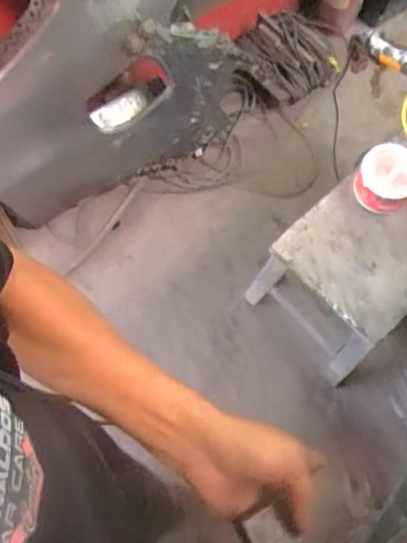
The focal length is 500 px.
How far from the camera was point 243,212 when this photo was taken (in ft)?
5.262

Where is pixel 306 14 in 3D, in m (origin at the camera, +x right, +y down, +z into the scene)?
(0.377, -0.939, 1.762)

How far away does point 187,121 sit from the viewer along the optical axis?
141.9cm

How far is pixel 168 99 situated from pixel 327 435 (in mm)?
992

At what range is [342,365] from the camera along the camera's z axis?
3.996 ft

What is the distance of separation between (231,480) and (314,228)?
1.953 feet

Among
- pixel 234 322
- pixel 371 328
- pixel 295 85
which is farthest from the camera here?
pixel 295 85

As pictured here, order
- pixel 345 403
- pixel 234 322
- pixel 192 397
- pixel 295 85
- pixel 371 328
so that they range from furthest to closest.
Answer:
pixel 295 85 > pixel 234 322 > pixel 345 403 > pixel 371 328 > pixel 192 397

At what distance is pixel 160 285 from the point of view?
4.975 ft

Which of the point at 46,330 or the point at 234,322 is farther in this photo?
the point at 234,322

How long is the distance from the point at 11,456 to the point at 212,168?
143.1cm

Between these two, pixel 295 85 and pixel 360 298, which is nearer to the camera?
pixel 360 298

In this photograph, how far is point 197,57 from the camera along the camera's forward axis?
1.343m

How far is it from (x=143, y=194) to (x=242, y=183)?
0.320m

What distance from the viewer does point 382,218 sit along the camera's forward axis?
2.983 ft

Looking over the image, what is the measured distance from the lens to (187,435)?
0.406 meters

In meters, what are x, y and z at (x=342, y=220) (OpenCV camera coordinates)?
(0.258, -0.095, 0.918)

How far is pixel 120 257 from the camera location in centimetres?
154.2

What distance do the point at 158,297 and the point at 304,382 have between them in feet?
1.596

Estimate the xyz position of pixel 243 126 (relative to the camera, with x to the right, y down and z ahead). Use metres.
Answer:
(0.142, -0.502, 1.702)

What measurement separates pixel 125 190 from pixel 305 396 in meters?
0.810

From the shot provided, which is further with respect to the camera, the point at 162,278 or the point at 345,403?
the point at 162,278

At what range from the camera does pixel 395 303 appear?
853 millimetres
